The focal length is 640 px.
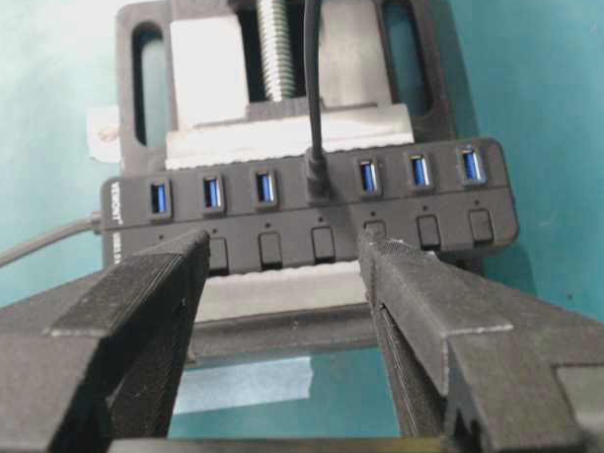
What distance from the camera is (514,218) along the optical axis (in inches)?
9.92

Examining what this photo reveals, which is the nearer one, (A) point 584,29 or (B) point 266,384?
(B) point 266,384

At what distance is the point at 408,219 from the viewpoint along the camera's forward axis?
0.252 meters

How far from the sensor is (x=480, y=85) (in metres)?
0.329

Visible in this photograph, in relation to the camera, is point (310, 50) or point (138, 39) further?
point (138, 39)

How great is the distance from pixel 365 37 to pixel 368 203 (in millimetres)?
94

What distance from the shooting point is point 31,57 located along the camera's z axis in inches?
13.09

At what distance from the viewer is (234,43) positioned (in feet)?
0.982

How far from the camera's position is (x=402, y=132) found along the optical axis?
0.262m

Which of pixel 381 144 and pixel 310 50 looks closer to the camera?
pixel 310 50

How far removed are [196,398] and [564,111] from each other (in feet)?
0.747

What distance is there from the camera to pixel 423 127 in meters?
0.310

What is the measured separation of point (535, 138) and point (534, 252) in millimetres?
58

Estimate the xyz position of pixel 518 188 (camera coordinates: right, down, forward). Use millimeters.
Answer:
(105, -19, 314)

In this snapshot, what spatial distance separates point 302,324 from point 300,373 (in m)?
0.050

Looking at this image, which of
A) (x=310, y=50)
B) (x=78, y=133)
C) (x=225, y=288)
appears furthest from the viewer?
(x=78, y=133)

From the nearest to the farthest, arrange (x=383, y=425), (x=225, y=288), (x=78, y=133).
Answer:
(x=225, y=288)
(x=383, y=425)
(x=78, y=133)

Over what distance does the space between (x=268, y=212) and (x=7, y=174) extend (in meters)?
0.148

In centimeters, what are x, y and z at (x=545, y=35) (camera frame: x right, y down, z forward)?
(12.7, -10.0, 33.7)

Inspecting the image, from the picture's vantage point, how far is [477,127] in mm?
323

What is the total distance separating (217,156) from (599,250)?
7.30 inches

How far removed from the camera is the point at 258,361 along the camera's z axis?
28.5cm

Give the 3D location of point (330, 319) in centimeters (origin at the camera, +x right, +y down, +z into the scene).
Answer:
(1.1, 3.6, 24.8)
